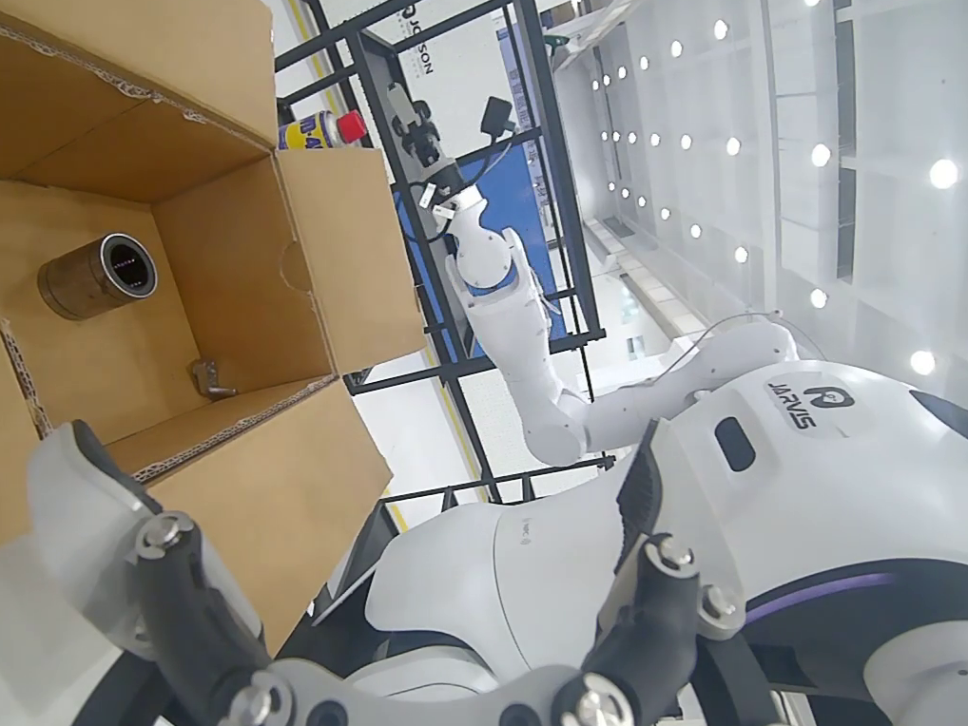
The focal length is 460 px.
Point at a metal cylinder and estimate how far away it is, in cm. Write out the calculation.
Pixel: (100, 272)
Endpoints: (45, 303), (150, 256)
Size in the image = √((150 − 45)² + (303 − 256)²) = 115 px
Actual size ≈ 8.6 cm
Distance = focal length × actual size / size in the image = 460 × 8.6 / 115 = 34.4 cm
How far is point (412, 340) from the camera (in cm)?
53.9
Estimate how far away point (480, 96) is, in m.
2.722
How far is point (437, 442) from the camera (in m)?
3.212
